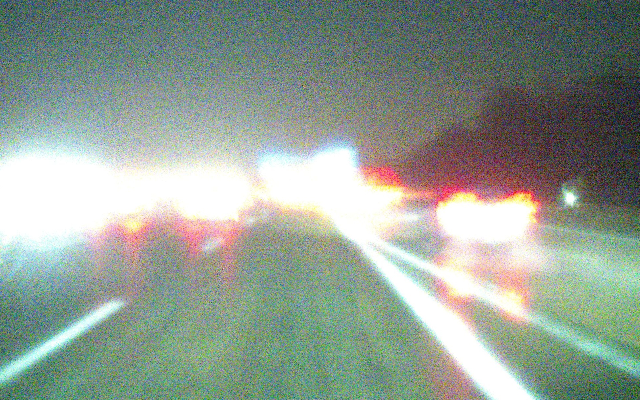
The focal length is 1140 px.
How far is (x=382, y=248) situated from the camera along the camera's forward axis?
25.4 meters

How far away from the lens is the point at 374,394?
8.02m

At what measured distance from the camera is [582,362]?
9.51 meters

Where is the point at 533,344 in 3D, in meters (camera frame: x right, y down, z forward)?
(1.98, 1.35, 10.48)

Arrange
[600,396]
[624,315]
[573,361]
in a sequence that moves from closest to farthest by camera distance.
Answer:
[600,396], [573,361], [624,315]

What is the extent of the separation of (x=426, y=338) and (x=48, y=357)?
11.5 ft

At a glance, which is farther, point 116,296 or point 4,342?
point 116,296

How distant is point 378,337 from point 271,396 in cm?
327

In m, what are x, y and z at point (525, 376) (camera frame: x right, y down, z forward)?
(1.54, 1.33, 8.46)

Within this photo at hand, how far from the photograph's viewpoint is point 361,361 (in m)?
9.51

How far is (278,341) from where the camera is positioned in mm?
10585

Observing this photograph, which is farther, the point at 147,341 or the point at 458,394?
the point at 147,341

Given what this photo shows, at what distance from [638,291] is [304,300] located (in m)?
4.86

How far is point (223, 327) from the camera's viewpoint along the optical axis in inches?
454

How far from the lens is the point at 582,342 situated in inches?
419

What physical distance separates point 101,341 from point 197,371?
206cm

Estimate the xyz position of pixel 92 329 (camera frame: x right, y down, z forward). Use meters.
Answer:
(-2.38, 1.40, 12.09)

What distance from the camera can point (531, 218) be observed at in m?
23.8

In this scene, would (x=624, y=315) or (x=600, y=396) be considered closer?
(x=600, y=396)

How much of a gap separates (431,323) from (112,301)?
13.2 feet

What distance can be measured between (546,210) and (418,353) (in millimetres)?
14379

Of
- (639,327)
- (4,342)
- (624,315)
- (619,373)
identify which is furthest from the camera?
(624,315)

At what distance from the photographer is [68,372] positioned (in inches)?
357
